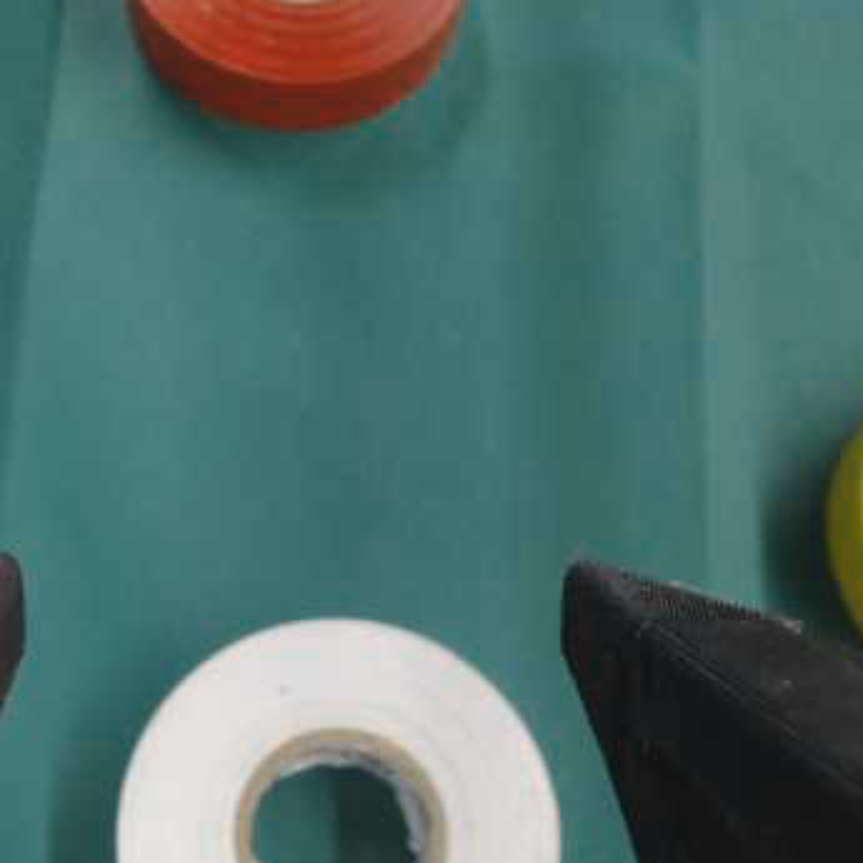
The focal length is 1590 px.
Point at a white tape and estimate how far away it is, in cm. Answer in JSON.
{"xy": [341, 691], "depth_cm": 28.0}
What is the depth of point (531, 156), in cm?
33.8
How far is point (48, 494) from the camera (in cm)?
30.8
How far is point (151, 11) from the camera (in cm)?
32.3
